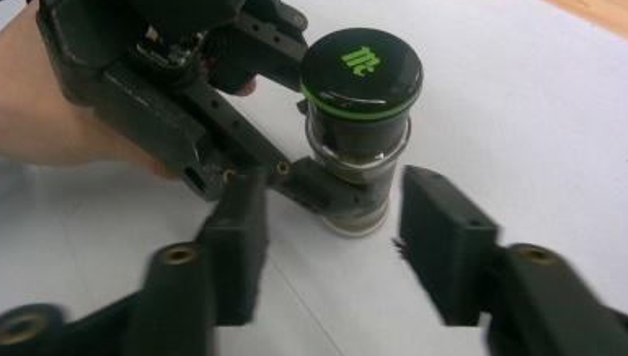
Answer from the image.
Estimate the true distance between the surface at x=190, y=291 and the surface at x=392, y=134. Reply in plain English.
Taking depth into account, the surface at x=190, y=291 and the surface at x=392, y=134 are 8.8 centimetres apart.
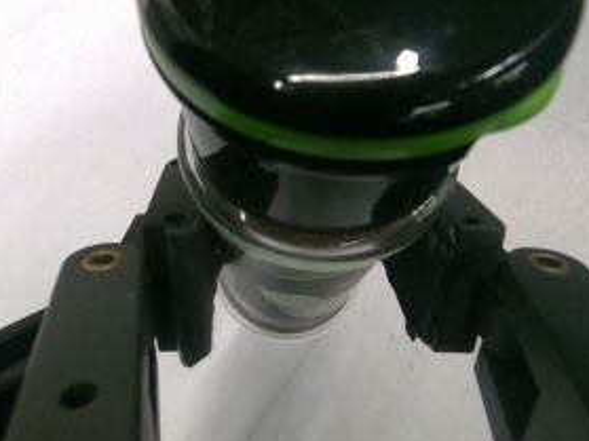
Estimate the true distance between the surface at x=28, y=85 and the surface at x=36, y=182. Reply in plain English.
Taking depth into account, the surface at x=28, y=85 and the surface at x=36, y=182 are 5.6 centimetres apart.
